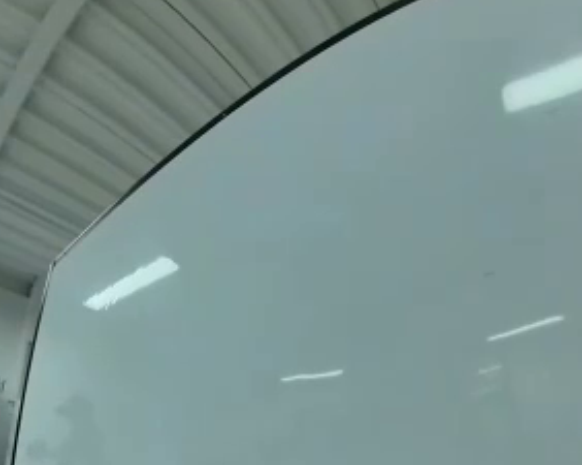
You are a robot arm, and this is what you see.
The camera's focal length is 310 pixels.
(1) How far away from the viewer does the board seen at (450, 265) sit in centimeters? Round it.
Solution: 22 cm
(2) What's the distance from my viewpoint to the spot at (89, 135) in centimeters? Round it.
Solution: 158 cm
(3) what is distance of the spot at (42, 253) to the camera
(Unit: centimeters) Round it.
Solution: 215 cm
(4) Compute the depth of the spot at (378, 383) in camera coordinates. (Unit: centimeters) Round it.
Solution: 20 cm
